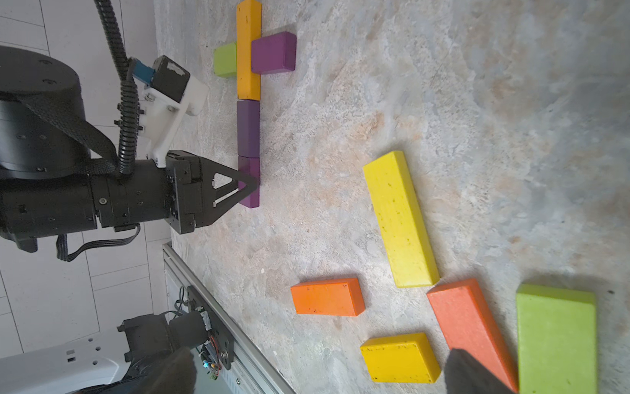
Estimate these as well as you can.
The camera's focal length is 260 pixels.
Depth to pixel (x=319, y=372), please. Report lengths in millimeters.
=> 289 millimetres.
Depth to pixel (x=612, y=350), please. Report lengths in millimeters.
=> 121 millimetres.
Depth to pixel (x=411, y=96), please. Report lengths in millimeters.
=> 184 millimetres.
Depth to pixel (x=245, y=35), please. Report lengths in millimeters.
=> 301 millimetres.
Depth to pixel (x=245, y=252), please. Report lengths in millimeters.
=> 388 millimetres.
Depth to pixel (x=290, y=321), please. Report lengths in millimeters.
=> 321 millimetres.
